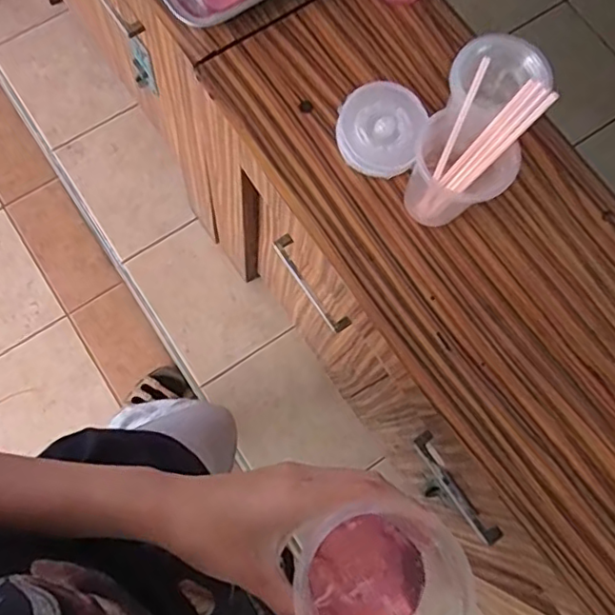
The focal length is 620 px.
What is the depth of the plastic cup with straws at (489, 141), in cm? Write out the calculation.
Endpoints: (520, 39), (426, 226)
Actual size: about 19.7 cm
Size in pixels = sqrt((520 - 426)^2 + (226 - 39)^2) = 209 px
Depth = focal length * actual size / size in pixels = 620 * 19.7 / 209 = 58.4 cm
